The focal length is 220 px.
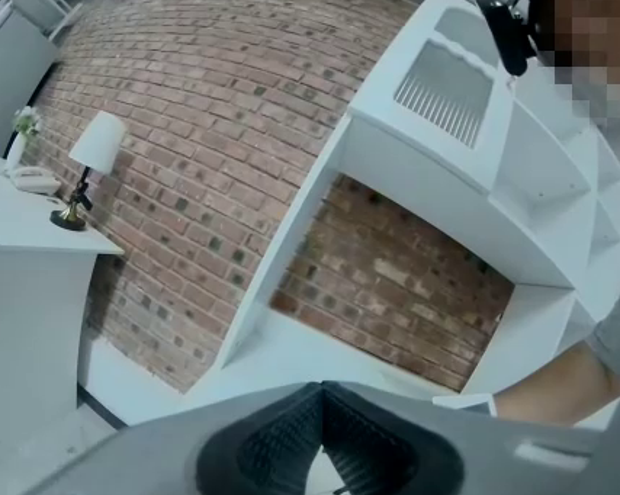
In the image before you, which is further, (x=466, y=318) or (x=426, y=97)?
(x=466, y=318)

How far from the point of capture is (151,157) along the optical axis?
0.698 m

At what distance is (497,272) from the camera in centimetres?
64.0

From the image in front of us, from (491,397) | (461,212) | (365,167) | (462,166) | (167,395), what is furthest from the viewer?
(167,395)

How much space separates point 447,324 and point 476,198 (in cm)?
47.0

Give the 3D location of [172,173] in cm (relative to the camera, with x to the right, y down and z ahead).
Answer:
(-47.3, -26.5, 69.0)

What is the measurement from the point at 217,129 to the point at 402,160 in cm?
62.0

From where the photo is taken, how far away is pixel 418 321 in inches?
25.05

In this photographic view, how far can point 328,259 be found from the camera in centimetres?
65.7

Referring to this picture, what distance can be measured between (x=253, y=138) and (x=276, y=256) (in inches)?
20.25

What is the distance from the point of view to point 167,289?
66.3 centimetres

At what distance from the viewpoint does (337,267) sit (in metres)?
0.655

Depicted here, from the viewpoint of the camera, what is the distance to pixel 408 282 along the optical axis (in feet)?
2.120

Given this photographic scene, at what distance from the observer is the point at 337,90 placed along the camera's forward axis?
27.52 inches

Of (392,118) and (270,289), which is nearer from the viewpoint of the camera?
(392,118)

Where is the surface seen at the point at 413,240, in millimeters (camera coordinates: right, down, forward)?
(325, -29, 655)

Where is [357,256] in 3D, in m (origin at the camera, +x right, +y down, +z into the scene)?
(0.145, 0.025, 0.655)

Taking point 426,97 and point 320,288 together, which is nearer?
point 426,97

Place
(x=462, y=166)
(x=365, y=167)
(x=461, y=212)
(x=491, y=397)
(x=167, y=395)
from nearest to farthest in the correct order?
(x=491, y=397), (x=462, y=166), (x=461, y=212), (x=365, y=167), (x=167, y=395)

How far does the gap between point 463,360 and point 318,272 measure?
626mm

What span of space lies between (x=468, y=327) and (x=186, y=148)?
1.166 metres

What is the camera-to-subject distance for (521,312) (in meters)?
0.479

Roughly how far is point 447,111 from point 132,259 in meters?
0.997
